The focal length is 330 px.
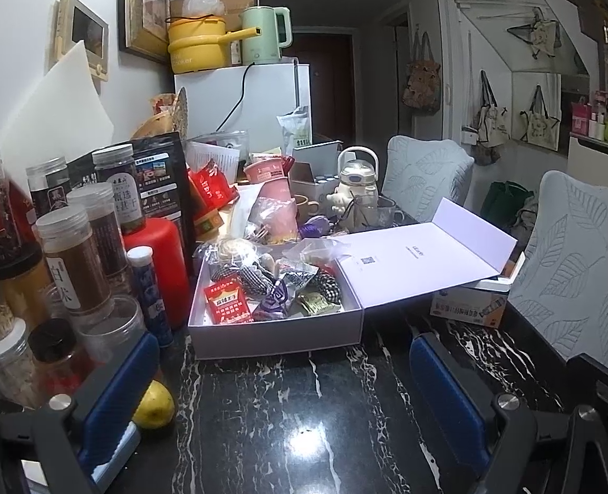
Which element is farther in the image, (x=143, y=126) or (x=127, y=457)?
(x=143, y=126)

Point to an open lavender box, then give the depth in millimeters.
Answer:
[272,339], 398 millimeters

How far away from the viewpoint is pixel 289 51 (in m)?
3.467

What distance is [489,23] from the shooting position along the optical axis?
1.637m

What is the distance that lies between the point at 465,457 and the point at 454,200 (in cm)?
74.9

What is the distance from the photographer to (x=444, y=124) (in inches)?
75.98

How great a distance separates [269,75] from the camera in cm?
107.7

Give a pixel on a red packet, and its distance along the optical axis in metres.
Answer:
(228, 302), 0.470 metres

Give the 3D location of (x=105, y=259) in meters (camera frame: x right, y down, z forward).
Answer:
(-0.227, 0.015, 0.321)

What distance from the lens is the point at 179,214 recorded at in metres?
0.523

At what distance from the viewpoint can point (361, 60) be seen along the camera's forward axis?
3482mm

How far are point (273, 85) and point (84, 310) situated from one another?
1.064 metres

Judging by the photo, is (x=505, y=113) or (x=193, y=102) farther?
(x=505, y=113)

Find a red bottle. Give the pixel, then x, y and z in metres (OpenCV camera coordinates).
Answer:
[159, 265], at (-0.195, 0.026, 0.407)

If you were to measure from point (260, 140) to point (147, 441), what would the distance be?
108.8cm

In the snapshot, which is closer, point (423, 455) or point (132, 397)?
point (132, 397)

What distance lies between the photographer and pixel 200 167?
28.55 inches

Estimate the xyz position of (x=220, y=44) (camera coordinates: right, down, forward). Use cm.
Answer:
(-29.2, -73.7, 98.0)

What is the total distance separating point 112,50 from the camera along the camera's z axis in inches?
24.72

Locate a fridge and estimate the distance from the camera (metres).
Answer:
[246,102], 1.100 metres

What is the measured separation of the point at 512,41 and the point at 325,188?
2.271m

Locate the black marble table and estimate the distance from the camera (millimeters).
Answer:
(283, 439), 292 millimeters

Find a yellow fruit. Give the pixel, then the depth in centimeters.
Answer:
(154, 410), 27.2 centimeters
